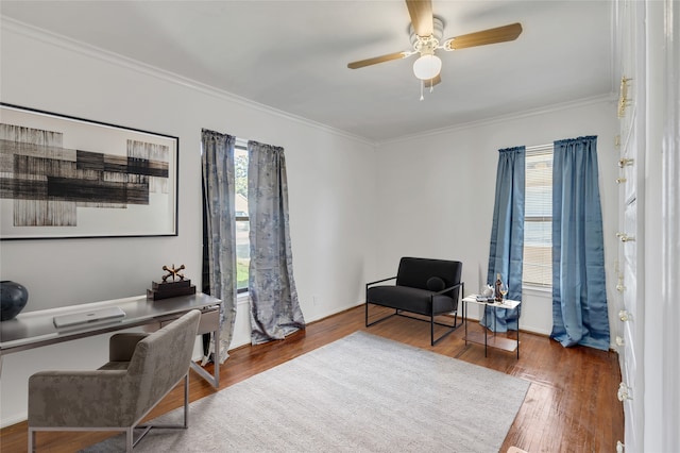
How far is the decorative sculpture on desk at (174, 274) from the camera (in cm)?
278.9
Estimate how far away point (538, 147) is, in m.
3.896
